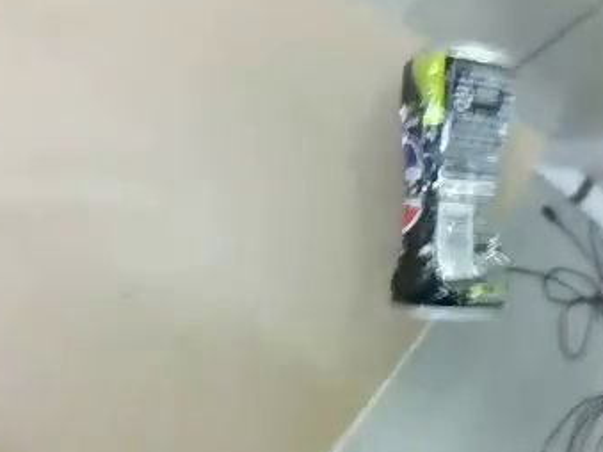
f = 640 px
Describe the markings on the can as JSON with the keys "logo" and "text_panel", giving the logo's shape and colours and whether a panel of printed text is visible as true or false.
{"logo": "round, red, white and blue", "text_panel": true}
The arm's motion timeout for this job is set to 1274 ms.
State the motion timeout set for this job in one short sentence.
The motion timeout is set to 1274 ms.
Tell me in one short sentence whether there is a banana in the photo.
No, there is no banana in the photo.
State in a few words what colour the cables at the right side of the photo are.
Black or dark grey
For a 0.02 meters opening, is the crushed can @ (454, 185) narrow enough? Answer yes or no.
No.
